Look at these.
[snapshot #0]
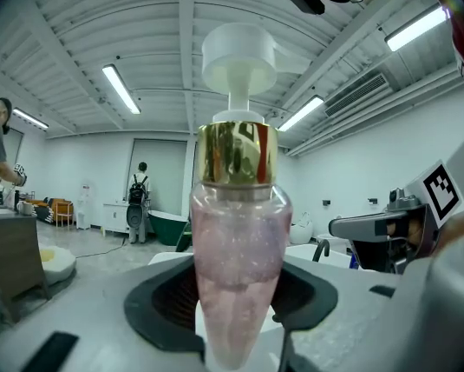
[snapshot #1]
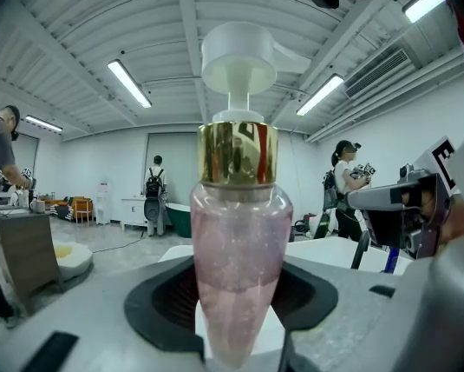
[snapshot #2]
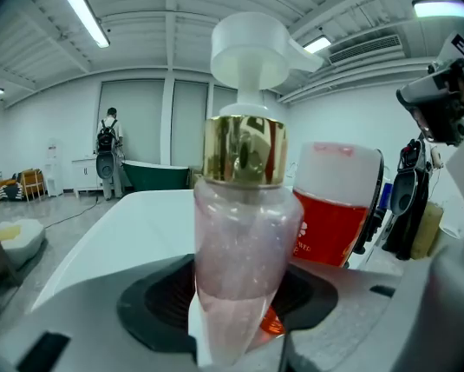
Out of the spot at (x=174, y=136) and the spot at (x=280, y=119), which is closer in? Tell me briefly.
The spot at (x=174, y=136) is the nearer one.
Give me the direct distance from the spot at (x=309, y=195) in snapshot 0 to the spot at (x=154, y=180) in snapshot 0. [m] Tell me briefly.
Approximately 4.40 meters.
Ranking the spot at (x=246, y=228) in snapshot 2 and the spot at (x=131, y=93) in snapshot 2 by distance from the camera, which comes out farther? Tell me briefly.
The spot at (x=131, y=93) in snapshot 2 is the farther one.
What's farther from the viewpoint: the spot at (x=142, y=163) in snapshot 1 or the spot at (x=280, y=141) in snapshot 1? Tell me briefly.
The spot at (x=280, y=141) in snapshot 1 is more distant.
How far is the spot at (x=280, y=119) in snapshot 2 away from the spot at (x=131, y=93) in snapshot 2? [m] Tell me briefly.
My estimate is 4.03 meters.
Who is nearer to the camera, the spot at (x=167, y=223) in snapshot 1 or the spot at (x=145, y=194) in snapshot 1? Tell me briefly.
Looks like the spot at (x=145, y=194) in snapshot 1.
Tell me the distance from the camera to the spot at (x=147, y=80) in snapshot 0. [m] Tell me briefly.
Around 1.69 meters.
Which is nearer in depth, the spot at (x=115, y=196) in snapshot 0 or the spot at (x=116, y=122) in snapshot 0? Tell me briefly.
The spot at (x=116, y=122) in snapshot 0 sits closer.
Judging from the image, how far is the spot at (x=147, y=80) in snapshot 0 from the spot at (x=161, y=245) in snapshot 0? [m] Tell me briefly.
Straight line: 3.15 meters.
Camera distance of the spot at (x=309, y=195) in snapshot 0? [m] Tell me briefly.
About 3.62 meters.
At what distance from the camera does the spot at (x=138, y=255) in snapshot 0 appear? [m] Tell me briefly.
Around 1.74 meters.
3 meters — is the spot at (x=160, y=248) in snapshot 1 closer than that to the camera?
yes
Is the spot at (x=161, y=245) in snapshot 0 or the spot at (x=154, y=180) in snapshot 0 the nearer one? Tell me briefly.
The spot at (x=161, y=245) in snapshot 0.
